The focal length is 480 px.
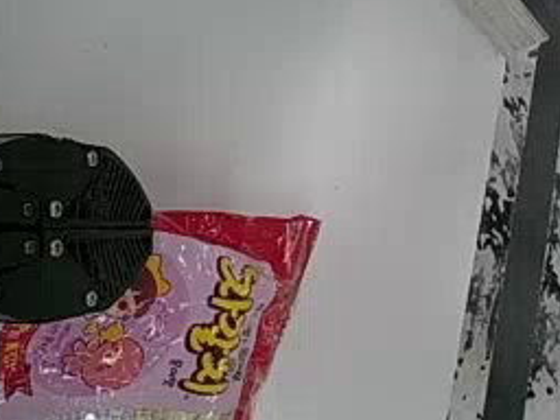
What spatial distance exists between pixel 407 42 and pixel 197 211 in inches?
10.64

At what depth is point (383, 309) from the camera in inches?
15.09

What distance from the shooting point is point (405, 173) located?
1.352 ft

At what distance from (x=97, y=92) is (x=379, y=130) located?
0.225 m

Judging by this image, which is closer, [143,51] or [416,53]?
[143,51]

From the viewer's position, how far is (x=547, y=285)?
2.113 meters

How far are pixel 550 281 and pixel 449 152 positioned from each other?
2029mm

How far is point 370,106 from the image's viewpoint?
0.391 metres

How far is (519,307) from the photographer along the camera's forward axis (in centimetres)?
195.2

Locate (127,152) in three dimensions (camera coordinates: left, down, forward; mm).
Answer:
(85, -32, 271)

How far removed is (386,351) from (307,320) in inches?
3.46

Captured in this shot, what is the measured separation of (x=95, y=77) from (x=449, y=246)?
1.093 ft

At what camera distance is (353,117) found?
379mm

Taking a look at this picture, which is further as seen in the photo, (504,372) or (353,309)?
(504,372)

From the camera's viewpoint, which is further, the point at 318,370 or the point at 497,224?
the point at 497,224

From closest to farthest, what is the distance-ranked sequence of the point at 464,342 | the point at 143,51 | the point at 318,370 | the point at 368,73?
the point at 143,51, the point at 318,370, the point at 368,73, the point at 464,342

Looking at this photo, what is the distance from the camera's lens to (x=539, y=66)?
2.178 m

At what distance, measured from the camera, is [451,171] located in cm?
45.2

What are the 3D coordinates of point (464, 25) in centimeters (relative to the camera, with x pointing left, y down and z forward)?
(-18.8, -18.8, 48.0)

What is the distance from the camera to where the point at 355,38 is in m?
0.386

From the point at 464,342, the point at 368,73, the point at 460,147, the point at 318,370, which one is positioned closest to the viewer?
the point at 318,370

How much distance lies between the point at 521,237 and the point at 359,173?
1891 mm

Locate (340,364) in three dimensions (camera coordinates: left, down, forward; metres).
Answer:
(-0.045, 0.116, 0.351)
